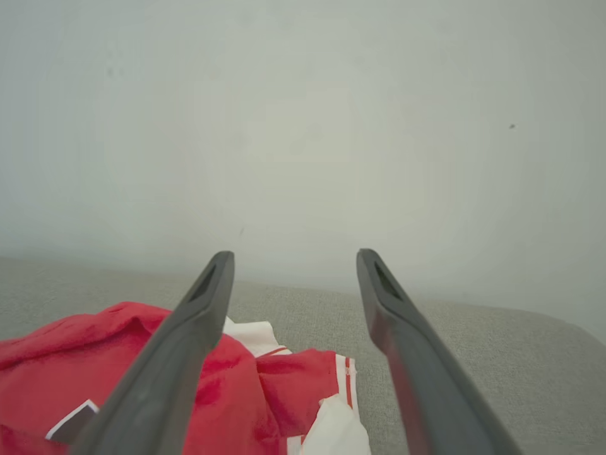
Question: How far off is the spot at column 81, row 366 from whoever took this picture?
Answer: Estimated at 19.8 cm.

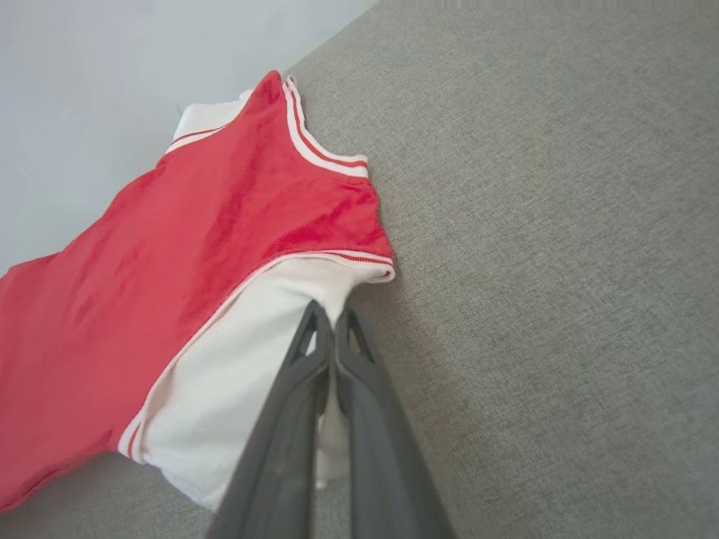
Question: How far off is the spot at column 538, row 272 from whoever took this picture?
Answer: Estimated at 15.5 cm.

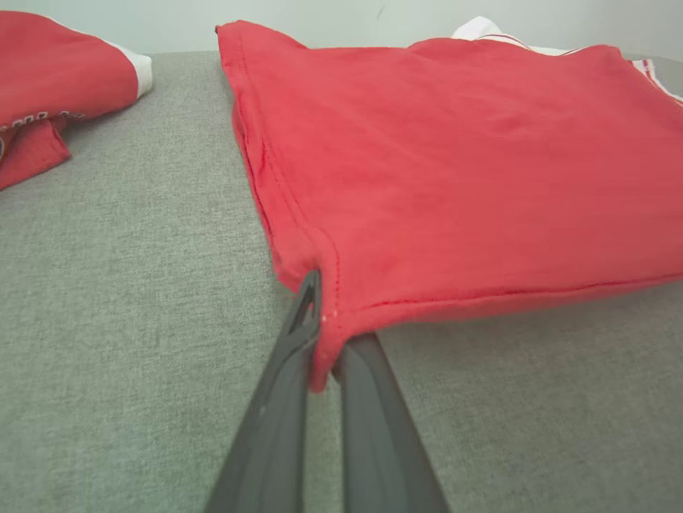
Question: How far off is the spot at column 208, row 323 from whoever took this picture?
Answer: Estimated at 13.7 cm.

